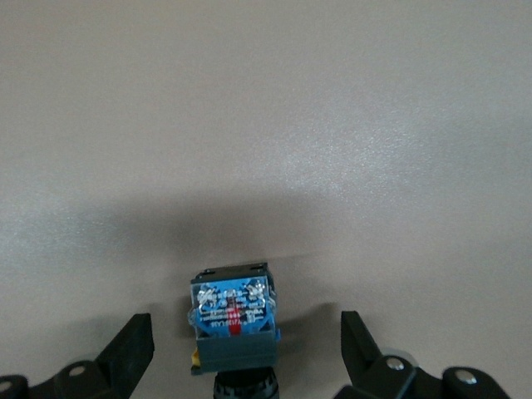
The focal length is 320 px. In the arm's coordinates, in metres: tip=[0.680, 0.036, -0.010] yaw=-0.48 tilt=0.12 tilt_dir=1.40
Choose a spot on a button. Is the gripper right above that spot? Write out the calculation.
Button: at (233, 319)
Where the gripper would land: (246, 317)
Error right in the picture ≈ -0.003 m
Error up in the picture ≈ 0.010 m
Picture right, in the arm's axes = (cos(yaw), sin(yaw)) = (cos(-0.48), sin(-0.48)) = (0.887, -0.462)
Picture up, in the arm's axes = (-sin(yaw), cos(yaw)) = (0.462, 0.887)
Move = error right * picture right + error up * picture up = -0.003 * (0.887, -0.462) + 0.010 * (0.462, 0.887) = (0.002, 0.010) m
New position = tip + move = (0.680, 0.036) + (0.002, 0.010) = (0.682, 0.046) m
Length of the move = sqrt(0.002^2 + 0.010^2) = 0.010 m
Lined up (within 0.02 m)? 0.010 < 0.02, so yes
